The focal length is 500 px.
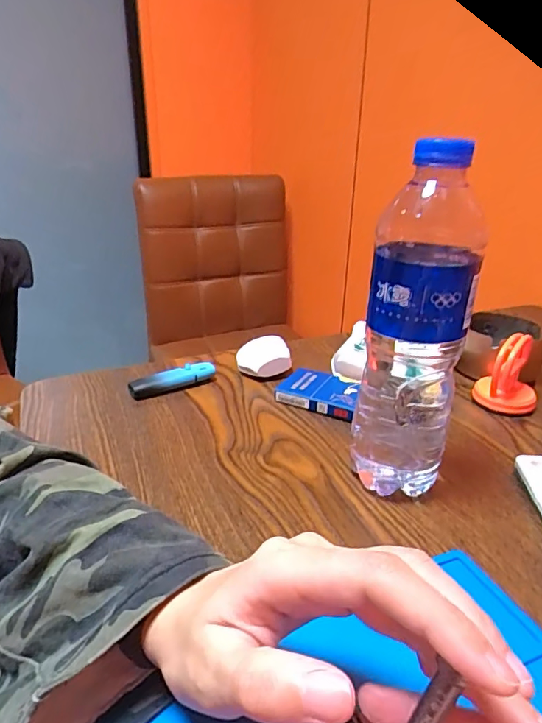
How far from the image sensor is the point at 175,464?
1.257ft

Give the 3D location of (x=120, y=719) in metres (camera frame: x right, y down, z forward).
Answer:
(-0.064, 0.152, 0.213)

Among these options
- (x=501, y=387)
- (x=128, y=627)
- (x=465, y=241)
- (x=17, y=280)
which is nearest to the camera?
(x=128, y=627)

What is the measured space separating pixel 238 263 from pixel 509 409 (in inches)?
40.38

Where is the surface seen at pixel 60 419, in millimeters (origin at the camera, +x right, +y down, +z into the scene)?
(-185, 51, 440)

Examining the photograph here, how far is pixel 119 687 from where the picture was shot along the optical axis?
8.88 inches

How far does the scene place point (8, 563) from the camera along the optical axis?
0.854 feet

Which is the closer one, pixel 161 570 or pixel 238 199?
pixel 161 570

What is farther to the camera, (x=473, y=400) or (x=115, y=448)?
(x=473, y=400)

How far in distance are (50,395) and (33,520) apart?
0.779 ft

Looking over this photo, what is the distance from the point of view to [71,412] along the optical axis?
0.448m

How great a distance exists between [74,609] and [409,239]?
27.3 centimetres

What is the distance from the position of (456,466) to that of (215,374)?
0.806 feet

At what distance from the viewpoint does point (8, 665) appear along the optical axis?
235 millimetres

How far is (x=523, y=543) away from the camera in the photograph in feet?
1.039

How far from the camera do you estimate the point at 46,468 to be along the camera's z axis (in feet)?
0.948

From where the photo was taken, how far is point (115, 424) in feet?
1.413

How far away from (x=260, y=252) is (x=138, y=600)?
1241 mm

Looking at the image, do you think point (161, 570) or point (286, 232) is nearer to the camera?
point (161, 570)

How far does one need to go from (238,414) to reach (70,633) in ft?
0.786

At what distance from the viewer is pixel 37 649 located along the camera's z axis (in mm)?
230

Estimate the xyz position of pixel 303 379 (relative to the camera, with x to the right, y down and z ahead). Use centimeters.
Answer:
(3.2, 1.7, 48.4)

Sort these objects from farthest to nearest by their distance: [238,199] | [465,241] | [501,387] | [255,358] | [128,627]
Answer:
[238,199], [255,358], [501,387], [465,241], [128,627]
